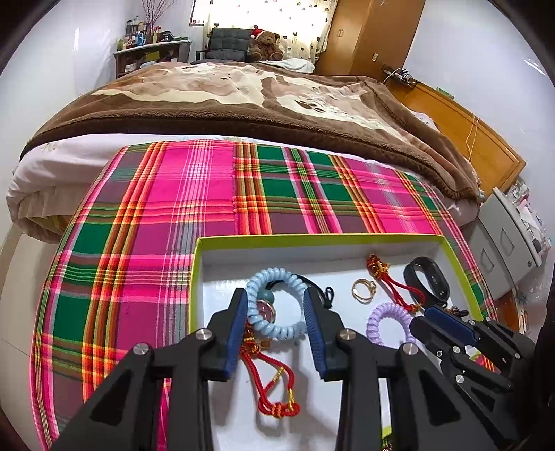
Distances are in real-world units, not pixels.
I'd like to know the distance between point (101,270) and point (289,283). No need to be exact. Answer: approximately 16cm
Could you figure out which of point (395,250) and point (423,224) is farther away? Answer: point (423,224)
How far back from the lens is point (289,283)? No need to be exact. Answer: approximately 16cm
I want the one farther from the camera, point (335,222) or point (276,151). Answer: point (276,151)
Depth to point (116,209), please. No need to be exact. Answer: approximately 17cm
how far away is point (101,270) from the camera in this shot
No need to be exact. Answer: approximately 13cm
If I drew a straight line from point (335,222) to point (116,209), how long would it be? No need to be exact. Answer: approximately 23cm
Give the 3D distance separating point (276,151) and point (423,224). No need to be exact. Answer: approximately 25cm
